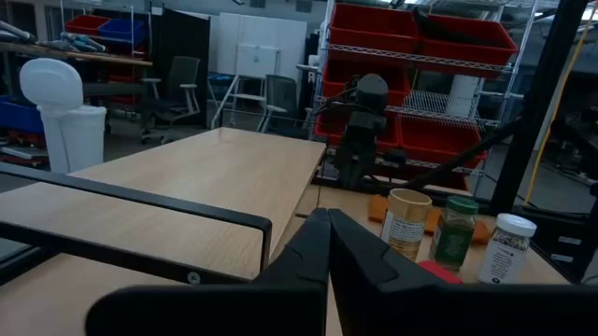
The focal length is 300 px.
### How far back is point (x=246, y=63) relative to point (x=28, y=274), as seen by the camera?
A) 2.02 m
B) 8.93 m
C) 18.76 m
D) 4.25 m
D)

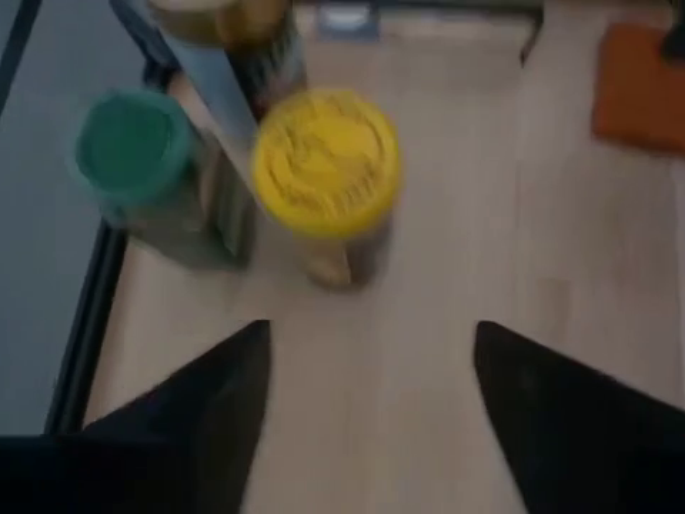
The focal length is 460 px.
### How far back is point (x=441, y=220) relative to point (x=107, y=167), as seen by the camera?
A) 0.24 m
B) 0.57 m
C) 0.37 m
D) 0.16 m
A)

